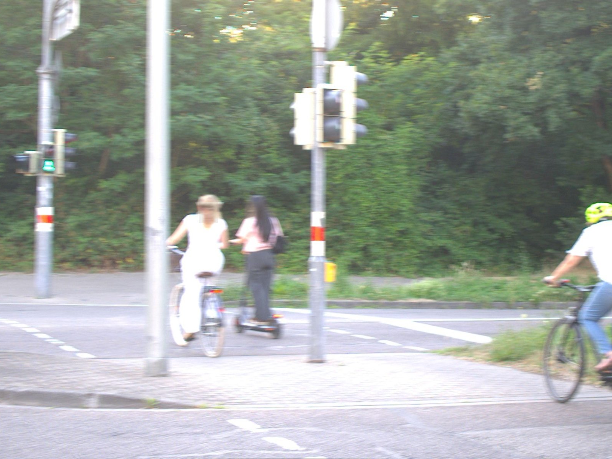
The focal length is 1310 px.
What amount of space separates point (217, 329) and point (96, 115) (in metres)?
22.4

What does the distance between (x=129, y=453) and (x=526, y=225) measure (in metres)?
27.8

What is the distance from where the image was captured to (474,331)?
18.0 meters

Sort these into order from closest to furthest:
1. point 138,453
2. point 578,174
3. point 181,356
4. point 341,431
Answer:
point 138,453 → point 341,431 → point 181,356 → point 578,174

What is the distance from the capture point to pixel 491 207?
36.1 meters

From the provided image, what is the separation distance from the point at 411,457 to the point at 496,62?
23.6 metres

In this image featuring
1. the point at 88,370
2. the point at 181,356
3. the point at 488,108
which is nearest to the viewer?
the point at 88,370

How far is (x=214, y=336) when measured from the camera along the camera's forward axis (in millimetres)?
14188

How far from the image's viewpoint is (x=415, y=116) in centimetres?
3885

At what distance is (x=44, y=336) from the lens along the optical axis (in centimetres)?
1587

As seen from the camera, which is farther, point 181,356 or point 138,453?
point 181,356

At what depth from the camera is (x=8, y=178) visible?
36.5 metres

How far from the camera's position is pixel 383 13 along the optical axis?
4475cm

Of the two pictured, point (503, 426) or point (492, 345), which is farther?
point (492, 345)

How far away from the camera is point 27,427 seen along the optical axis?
917 centimetres

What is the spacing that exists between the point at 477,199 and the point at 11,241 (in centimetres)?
1189

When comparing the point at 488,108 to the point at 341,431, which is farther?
the point at 488,108

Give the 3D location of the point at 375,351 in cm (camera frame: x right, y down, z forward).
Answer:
(80, 141, 1519)

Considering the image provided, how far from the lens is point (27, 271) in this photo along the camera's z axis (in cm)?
3061

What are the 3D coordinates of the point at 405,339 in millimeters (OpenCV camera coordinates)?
(1272, 1392, 16743)

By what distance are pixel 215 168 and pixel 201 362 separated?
57.4 feet

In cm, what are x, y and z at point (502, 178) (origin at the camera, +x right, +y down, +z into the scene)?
(526, -137, 3526)

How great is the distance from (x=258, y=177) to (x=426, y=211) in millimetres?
4433
